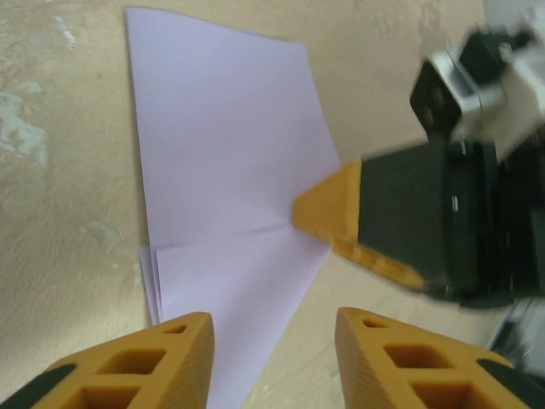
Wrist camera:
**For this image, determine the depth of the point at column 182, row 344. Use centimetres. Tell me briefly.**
7.2 centimeters or so.

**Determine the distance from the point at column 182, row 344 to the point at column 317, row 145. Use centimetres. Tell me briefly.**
roughly 16.3 centimeters

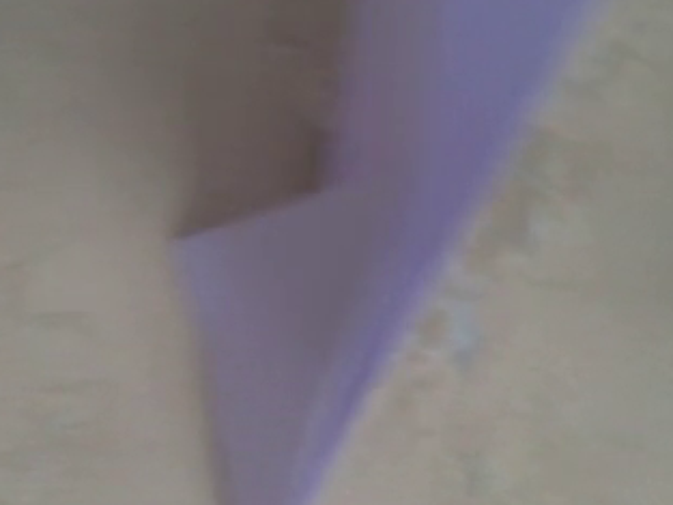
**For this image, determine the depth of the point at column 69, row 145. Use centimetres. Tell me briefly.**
19.1 centimeters or so.

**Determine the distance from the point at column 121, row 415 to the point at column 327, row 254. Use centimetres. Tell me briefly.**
roughly 6.9 centimeters

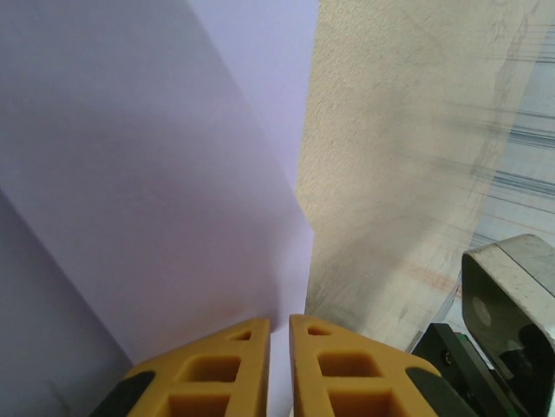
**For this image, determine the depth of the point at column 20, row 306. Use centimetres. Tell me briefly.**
5.2 centimeters or so.

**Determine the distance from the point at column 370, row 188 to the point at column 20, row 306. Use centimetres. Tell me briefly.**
roughly 12.6 centimeters

